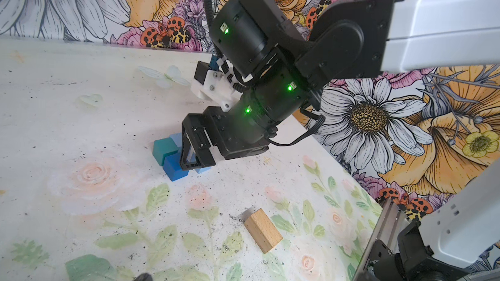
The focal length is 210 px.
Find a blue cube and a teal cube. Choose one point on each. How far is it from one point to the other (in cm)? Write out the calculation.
Blue cube: at (172, 168), depth ≈ 33.6 cm
Teal cube: at (165, 147), depth ≈ 35.1 cm
Gap in the image plane ≈ 3.6 cm
Depth gap = 35.1 - 33.6 = 1.5 cm
Distance = √(gap in the image plane² + depth gap²) = √(3.6² + 1.5²) = 3.9 cm
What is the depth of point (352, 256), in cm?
43.4
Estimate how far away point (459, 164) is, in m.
0.53
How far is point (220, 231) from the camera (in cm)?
33.7
